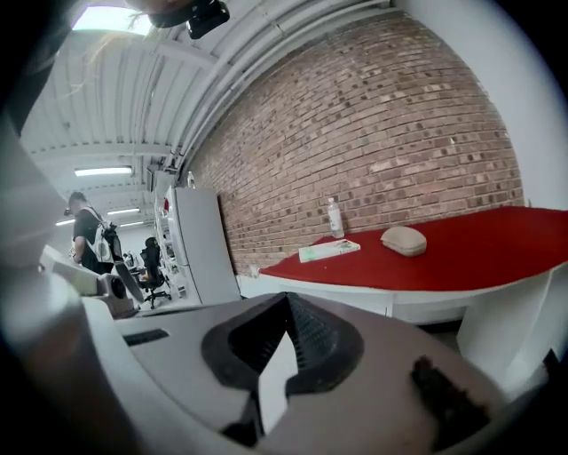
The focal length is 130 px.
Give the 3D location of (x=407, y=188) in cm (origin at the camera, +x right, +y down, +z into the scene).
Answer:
(65.3, -20.0, 57.1)

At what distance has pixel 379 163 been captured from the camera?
2.086ft

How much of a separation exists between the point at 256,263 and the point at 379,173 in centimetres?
132.2

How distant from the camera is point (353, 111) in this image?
2.116 feet

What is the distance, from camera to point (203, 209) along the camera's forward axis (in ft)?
4.575

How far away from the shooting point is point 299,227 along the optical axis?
100.4 cm

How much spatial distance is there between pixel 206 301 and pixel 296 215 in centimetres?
133.8

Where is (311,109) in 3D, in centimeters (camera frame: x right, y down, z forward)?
(17.0, -84.9, 79.5)

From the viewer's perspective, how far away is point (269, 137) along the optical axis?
1041mm

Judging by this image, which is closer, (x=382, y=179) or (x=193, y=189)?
(x=382, y=179)

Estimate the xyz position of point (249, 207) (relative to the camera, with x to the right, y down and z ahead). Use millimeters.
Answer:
(-378, -180, 1298)

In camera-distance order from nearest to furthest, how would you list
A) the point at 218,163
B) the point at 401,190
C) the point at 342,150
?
1. the point at 401,190
2. the point at 342,150
3. the point at 218,163

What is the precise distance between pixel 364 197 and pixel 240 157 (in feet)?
4.041

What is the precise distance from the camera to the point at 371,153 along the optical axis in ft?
2.131

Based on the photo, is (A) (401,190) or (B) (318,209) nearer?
(A) (401,190)

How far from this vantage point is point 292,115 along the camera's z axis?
2.902ft

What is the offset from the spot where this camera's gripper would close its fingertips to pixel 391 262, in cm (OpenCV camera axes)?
(25.0, 3.4, 15.5)

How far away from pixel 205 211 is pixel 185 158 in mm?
1915

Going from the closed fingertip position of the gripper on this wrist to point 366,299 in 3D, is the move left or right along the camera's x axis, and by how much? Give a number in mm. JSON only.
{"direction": "right", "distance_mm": 190}

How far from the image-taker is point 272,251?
1.202 metres

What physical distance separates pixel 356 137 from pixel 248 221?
3.850 feet

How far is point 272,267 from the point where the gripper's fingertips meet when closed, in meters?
0.340

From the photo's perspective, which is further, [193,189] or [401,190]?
[193,189]

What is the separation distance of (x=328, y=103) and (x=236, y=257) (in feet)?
5.812

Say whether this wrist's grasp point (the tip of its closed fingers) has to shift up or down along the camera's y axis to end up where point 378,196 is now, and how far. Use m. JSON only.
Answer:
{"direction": "up", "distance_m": 0.217}

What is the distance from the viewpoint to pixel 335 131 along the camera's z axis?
74.0cm

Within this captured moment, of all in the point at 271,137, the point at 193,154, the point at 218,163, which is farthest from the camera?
the point at 193,154
